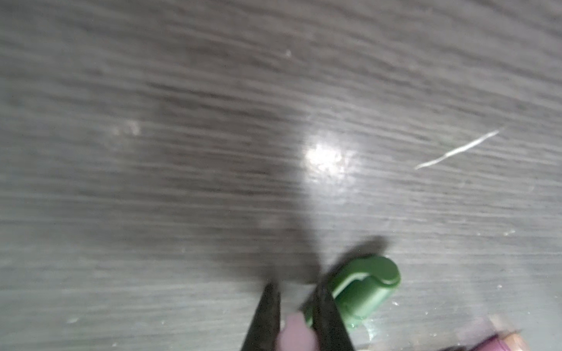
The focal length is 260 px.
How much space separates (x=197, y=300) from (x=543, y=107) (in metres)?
0.118

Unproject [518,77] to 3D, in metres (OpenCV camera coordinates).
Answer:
(0.056, -0.022, 0.057)

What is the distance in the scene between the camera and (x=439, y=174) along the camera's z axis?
0.243ft

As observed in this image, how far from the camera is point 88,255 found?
7.3 cm

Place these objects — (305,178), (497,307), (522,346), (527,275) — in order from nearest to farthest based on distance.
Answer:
(305,178) → (527,275) → (497,307) → (522,346)

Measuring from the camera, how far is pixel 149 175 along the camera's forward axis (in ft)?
0.196

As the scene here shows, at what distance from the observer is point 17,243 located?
0.067 m

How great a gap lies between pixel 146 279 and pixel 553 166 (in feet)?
0.438

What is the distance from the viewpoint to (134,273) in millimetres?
81

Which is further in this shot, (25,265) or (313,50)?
(25,265)

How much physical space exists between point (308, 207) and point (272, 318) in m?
0.033

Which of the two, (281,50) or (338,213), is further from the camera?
(338,213)

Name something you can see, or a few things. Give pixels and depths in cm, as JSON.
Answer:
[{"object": "green cap", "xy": [363, 289], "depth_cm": 9.2}, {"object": "pale pink cap", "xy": [294, 349], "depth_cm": 8.0}]

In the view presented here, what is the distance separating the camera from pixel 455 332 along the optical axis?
174mm

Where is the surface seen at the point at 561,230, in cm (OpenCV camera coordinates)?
(12.2, 2.2, 10.9)

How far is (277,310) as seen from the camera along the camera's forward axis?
8.5 centimetres

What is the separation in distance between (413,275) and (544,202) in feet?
0.179

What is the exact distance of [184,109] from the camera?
5.1 cm
